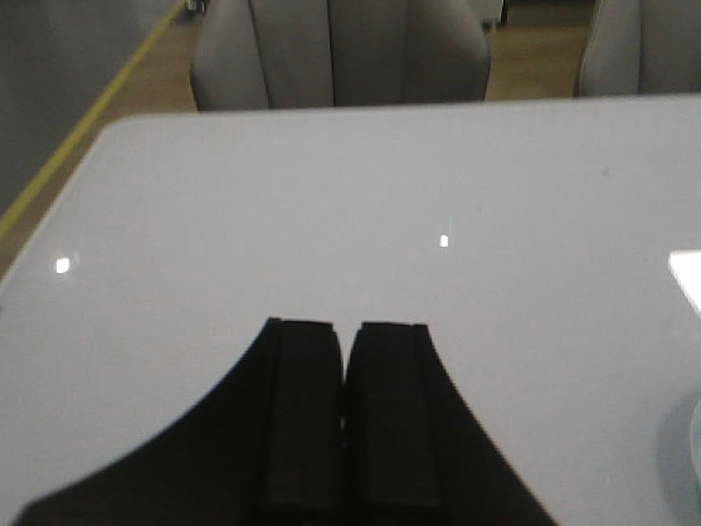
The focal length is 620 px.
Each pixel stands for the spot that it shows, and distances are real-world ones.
Going straight from the spot at (x=191, y=198) to the spot at (x=666, y=212) covers 50.1cm.
The 3D distance between the spot at (x=502, y=150) and the spot at (x=626, y=272) comes to 23.9cm.
Measured point to point, the spot at (x=510, y=171) and the spot at (x=312, y=0) are 51.6cm apart.
